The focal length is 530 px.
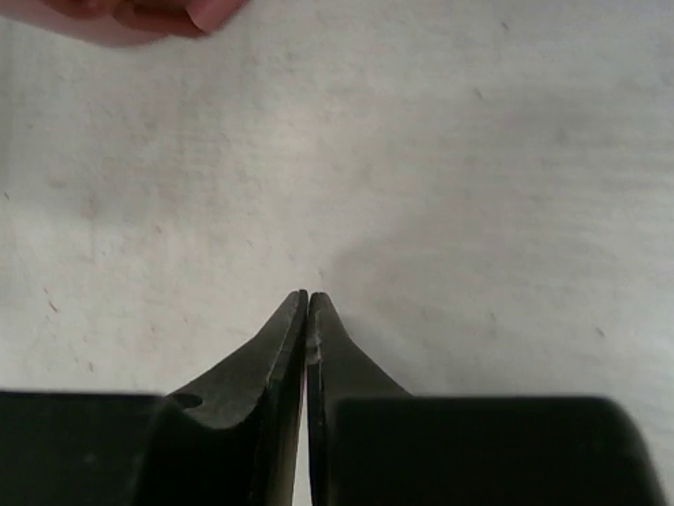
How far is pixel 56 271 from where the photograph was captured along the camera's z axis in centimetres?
22.9

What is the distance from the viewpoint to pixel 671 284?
124 millimetres

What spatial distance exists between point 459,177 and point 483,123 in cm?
1.5

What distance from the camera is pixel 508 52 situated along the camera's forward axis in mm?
137

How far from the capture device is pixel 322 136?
164 millimetres

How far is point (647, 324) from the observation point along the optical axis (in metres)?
0.127

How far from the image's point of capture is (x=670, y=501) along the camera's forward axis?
128 mm

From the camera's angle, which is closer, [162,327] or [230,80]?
[230,80]

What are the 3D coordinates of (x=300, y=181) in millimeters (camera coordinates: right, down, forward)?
(-11, -23, 168)

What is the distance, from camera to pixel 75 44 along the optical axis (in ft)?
0.696

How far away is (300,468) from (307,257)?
0.398 feet

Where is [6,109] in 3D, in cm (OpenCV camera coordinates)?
(-15.1, -6.5, 23.7)

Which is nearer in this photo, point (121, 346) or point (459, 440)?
point (459, 440)

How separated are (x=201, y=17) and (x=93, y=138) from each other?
7.6 centimetres

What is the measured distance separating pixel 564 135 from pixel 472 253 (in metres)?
0.038

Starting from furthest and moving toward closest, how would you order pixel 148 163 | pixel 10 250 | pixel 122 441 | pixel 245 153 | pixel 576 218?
1. pixel 10 250
2. pixel 148 163
3. pixel 245 153
4. pixel 576 218
5. pixel 122 441

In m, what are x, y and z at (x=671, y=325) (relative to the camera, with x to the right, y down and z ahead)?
(0.078, 0.017, 0.125)

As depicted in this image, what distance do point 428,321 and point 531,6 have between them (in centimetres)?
8.7

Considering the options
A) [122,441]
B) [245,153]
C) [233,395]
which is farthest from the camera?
[245,153]

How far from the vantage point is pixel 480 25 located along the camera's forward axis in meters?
0.139

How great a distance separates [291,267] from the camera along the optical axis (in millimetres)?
172

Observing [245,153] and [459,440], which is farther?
[245,153]

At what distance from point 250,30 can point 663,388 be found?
0.512 ft
